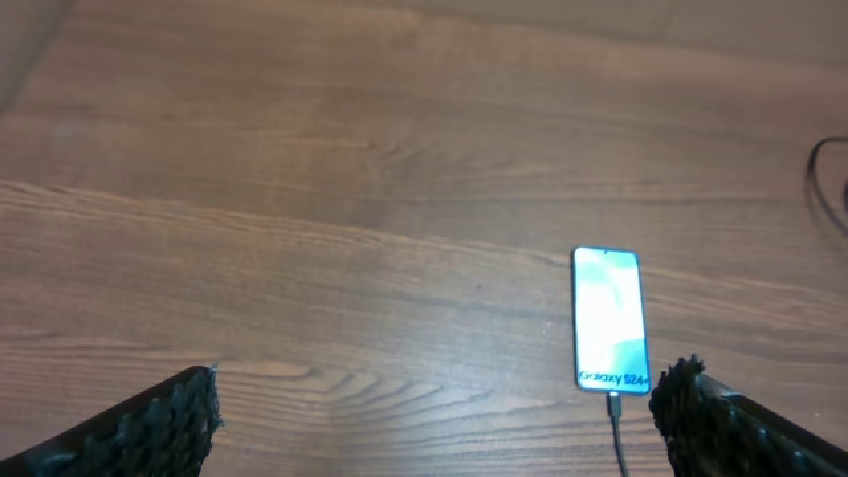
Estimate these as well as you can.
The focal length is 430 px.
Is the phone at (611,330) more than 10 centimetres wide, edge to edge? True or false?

False.

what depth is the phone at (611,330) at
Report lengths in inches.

Around 18.3 inches.

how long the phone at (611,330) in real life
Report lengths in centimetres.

Best guess, 15.6 centimetres.

